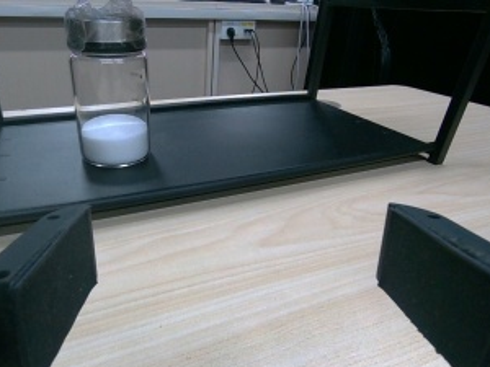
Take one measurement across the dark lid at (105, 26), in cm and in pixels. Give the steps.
Physical size: about 5.2 cm
Opposite edges: (66, 26), (144, 26)
Size in the image = 144 - 66 = 78 px
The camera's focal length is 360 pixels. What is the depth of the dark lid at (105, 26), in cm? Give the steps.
Depth = focal length * physical size / size in the image = 360 * 5.2 / 78 = 24.0 cm
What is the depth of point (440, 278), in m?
0.08
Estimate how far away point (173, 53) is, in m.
1.60
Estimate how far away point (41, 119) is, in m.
0.37
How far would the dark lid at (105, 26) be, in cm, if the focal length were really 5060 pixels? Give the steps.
Depth = focal length * physical size / size in the image = 5060 * 5.2 / 78 = 337.3 cm
